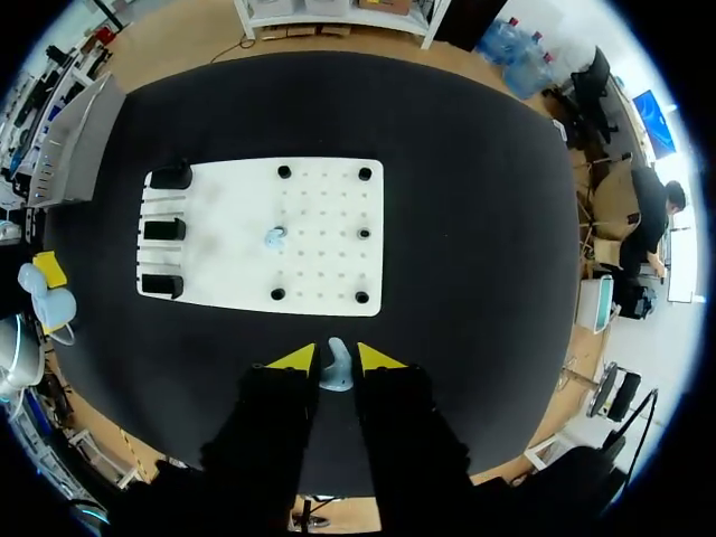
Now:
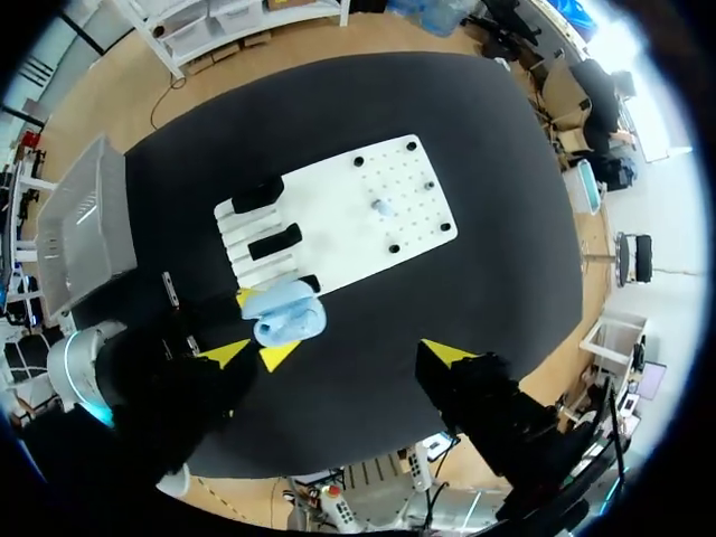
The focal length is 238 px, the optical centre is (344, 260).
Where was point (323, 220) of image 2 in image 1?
[219, 226]
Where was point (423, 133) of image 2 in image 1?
[398, 166]
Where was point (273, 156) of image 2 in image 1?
[218, 138]
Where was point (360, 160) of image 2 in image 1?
[287, 170]
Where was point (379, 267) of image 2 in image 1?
[252, 306]
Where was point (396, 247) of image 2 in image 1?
[281, 293]
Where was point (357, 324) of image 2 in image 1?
[216, 351]
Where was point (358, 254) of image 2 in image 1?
[237, 280]
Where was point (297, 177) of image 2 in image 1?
[217, 168]
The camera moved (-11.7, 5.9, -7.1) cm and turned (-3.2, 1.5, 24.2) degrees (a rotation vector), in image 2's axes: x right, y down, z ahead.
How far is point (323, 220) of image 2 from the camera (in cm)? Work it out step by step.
Same point in image 1: (219, 226)
Lens distortion: too large to triangulate
Depth ≈ 28.8 cm
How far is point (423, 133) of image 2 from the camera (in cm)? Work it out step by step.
Same point in image 1: (398, 166)
Lens distortion: too large to triangulate
Depth ≈ 30.3 cm
